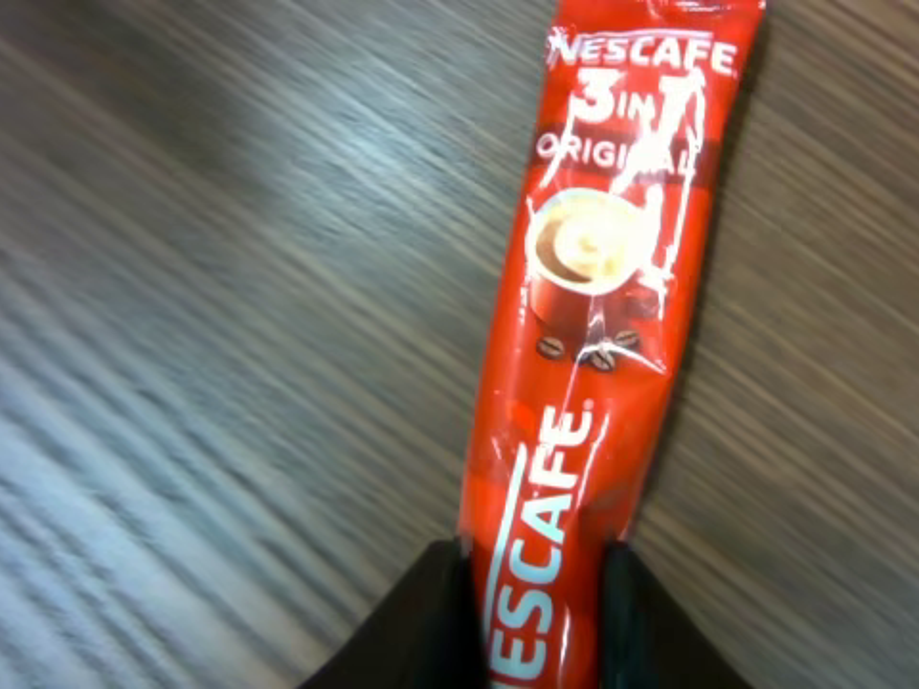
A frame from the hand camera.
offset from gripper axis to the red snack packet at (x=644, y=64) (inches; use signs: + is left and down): (-0.7, -2.8)
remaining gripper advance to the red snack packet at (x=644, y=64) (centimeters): 3.1
